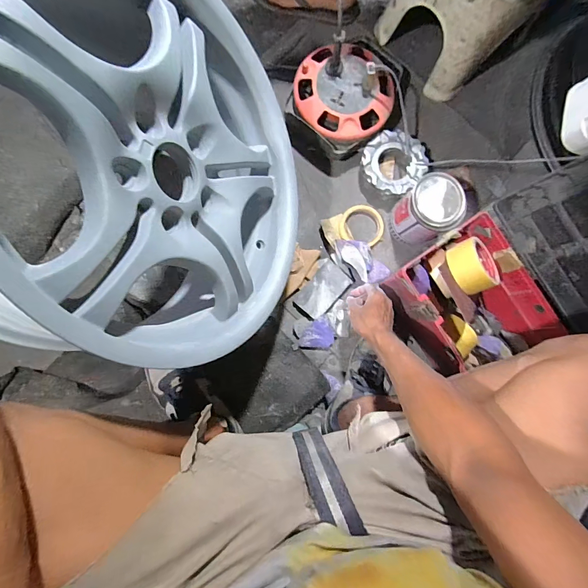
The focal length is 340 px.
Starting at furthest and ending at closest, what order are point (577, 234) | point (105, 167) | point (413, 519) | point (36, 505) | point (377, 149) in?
point (377, 149) → point (577, 234) → point (413, 519) → point (105, 167) → point (36, 505)

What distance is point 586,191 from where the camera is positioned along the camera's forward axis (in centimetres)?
45.5

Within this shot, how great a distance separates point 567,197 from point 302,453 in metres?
0.516

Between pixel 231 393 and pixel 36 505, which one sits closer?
pixel 36 505

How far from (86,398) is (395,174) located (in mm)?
782

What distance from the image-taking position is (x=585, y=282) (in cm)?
53.3

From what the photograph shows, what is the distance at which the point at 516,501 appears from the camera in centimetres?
27.6

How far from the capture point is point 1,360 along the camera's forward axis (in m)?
0.649

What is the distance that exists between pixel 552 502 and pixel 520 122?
79.4 cm

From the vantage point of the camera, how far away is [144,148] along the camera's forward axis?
37.5 cm

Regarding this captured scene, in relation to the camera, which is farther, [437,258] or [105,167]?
[437,258]

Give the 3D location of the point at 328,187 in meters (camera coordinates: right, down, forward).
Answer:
(0.075, -0.232, 0.733)

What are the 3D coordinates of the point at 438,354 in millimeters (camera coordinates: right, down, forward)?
(296, 123, 692)

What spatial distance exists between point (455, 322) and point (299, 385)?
0.324m

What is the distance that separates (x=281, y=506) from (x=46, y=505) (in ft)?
0.703

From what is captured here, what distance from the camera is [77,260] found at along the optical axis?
30.5 cm

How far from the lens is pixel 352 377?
0.643 meters

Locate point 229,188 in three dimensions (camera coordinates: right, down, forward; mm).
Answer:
(-92, -150, 485)

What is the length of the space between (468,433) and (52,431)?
1.357ft

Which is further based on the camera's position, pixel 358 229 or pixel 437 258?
pixel 358 229

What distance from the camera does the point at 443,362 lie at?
2.264 ft

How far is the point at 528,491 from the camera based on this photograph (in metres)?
0.281

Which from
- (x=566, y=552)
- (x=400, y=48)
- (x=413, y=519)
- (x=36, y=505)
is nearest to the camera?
(x=566, y=552)
